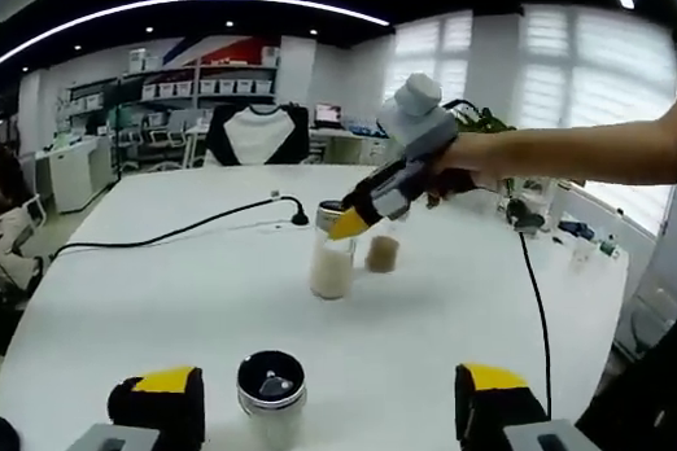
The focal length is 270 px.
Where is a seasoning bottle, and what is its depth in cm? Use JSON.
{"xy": [332, 258], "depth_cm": 34.9}
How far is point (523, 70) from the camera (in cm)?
168.2
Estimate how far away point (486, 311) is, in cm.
37.8
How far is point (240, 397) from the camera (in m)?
0.146
